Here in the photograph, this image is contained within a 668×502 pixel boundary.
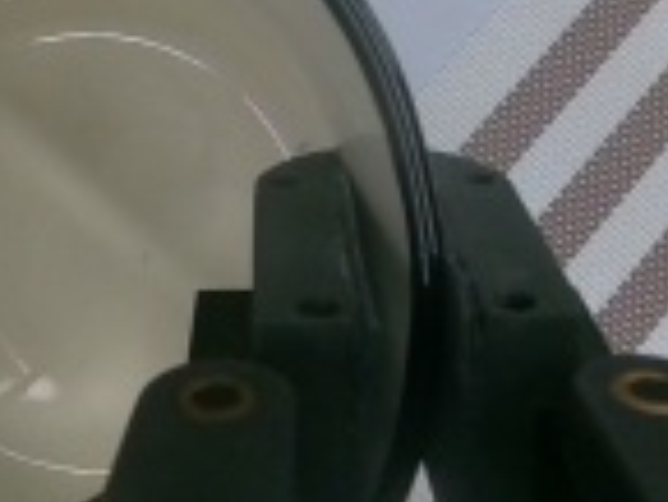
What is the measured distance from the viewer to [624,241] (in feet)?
0.721

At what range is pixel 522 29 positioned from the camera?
0.224 m

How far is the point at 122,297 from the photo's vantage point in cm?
15.2

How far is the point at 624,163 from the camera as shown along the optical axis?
22.2cm

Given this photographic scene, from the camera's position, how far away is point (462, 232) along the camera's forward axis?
89mm

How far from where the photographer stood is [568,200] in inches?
8.65

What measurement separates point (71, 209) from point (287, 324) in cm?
8.4

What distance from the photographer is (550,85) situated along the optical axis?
0.223 metres

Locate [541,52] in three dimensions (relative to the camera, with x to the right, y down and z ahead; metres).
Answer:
(0.046, -0.044, 0.223)

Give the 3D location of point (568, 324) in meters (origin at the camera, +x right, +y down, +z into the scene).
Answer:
(0.018, 0.005, 0.077)

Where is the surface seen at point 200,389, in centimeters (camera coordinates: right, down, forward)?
(-0.9, 1.0, 7.1)

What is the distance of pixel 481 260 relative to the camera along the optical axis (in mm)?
84

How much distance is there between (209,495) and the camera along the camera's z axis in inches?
2.40
